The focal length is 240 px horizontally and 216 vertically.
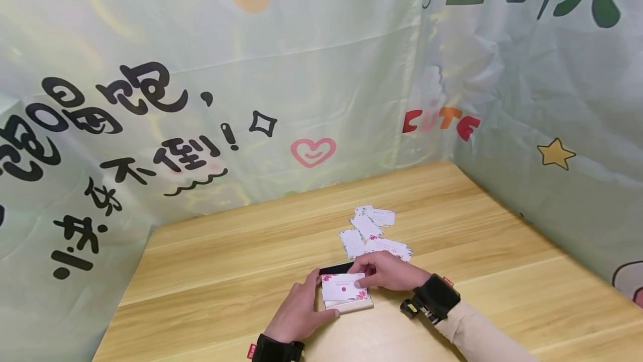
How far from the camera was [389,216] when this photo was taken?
0.644 metres

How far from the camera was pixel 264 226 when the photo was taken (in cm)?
69.6

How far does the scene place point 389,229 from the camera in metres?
0.616

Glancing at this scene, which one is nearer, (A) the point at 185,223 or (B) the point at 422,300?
(B) the point at 422,300

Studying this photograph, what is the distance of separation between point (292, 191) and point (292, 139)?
233mm

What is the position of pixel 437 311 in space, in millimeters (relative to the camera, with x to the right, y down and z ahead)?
(194, 235, 382)

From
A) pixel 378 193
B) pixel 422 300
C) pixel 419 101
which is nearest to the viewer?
pixel 422 300

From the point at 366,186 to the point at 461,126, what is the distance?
1.085 ft

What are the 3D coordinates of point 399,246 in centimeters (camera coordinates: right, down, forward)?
(19.9, 17.5, 56.8)

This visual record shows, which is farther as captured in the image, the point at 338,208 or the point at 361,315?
the point at 338,208

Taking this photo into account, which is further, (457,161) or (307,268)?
(457,161)

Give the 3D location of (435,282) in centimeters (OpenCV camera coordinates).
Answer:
(20.2, 19.2, 40.2)

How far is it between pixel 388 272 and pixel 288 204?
409mm

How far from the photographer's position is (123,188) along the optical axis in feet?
2.050

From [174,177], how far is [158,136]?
0.143 meters

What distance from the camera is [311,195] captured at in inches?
30.43

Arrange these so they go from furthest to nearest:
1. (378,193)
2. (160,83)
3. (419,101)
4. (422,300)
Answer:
(378,193), (419,101), (160,83), (422,300)

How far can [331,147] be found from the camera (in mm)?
657

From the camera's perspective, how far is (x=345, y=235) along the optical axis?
62.0cm

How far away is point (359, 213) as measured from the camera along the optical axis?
66.9 centimetres

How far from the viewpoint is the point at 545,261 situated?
1.580ft

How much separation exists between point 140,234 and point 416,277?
0.744m

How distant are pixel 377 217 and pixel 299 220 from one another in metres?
0.223
